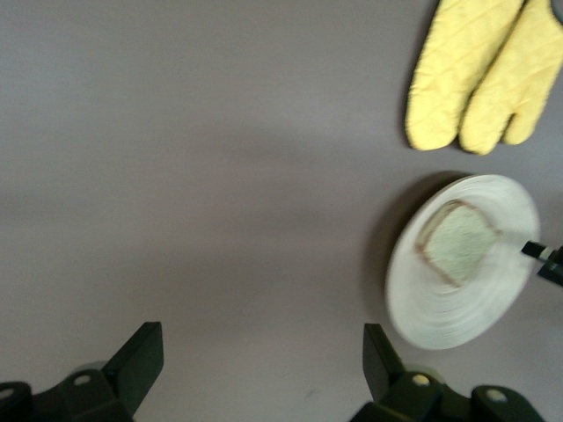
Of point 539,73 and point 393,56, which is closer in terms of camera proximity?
point 393,56

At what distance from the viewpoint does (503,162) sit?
0.569 meters

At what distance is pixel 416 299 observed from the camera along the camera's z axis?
0.549m

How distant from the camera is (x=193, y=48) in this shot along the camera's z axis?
1.197 ft

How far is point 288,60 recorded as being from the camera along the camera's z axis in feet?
1.322

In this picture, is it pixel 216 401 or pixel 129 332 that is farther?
pixel 216 401

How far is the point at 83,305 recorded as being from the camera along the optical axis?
0.396 metres

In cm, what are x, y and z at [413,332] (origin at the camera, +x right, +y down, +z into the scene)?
(21.2, 19.3, 55.4)

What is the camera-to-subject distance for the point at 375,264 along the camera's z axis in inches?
20.97

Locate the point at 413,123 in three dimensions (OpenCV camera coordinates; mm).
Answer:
(176, -125, 466)

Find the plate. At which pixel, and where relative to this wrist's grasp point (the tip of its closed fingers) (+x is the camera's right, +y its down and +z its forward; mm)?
(493, 299), offset (386, 90, 444)

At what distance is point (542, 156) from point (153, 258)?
0.660 m

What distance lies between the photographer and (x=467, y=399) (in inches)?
4.06

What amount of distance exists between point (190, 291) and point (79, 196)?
0.172m

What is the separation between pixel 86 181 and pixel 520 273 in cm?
69.6

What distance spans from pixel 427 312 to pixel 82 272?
51.2 centimetres

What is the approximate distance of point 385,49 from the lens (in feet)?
1.448

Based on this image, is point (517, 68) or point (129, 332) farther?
point (517, 68)
